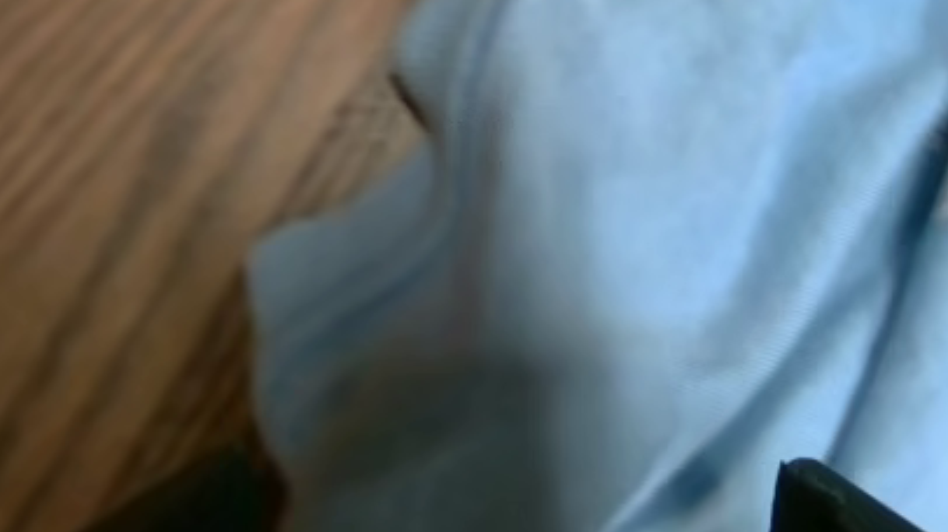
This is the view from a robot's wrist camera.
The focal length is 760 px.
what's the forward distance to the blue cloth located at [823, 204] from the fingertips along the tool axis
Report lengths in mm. 67 millimetres
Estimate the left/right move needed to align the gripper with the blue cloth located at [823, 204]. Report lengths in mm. Right by 61 millimetres
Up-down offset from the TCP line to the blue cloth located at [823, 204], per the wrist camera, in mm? Up by 8 millimetres
